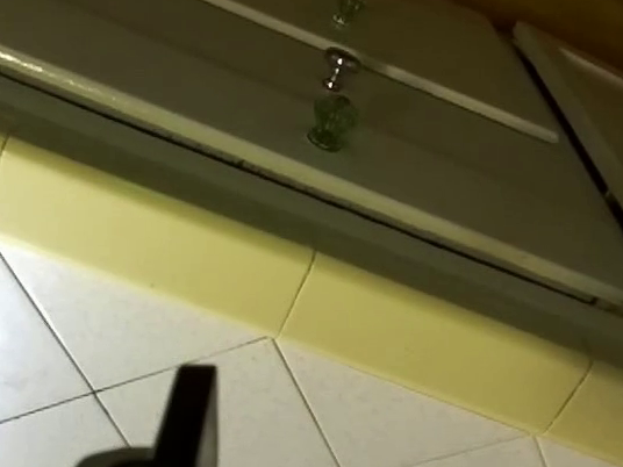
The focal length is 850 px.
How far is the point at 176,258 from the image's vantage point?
420 millimetres

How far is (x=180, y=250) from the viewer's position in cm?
41.8

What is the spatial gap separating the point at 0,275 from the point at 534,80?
78.1 cm

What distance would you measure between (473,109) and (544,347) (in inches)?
15.36

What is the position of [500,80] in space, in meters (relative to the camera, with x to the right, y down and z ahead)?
(0.199, -0.160, 0.927)

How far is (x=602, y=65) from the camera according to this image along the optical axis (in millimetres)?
1218

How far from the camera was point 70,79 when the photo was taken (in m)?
0.479

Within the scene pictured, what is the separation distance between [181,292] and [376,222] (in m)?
0.122

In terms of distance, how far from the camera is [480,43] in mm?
1073

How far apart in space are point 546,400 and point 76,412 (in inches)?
10.18

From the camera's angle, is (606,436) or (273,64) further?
(273,64)

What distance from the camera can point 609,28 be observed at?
4.181ft

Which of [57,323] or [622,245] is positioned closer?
[57,323]

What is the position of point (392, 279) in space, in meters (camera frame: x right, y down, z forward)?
(0.041, 0.024, 0.432)

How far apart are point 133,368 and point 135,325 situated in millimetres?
29

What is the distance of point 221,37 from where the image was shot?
665 millimetres

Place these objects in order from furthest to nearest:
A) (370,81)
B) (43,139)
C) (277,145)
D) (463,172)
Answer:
(370,81), (463,172), (277,145), (43,139)

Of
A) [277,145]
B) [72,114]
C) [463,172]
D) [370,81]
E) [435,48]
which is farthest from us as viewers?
[435,48]

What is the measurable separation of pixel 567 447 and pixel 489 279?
10.1 cm

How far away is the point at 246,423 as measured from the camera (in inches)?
18.46

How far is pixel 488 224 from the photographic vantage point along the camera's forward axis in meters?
0.535

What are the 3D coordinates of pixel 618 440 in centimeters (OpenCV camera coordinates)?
(16.5, 11.2, 45.7)

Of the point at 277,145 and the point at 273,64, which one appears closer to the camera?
the point at 277,145
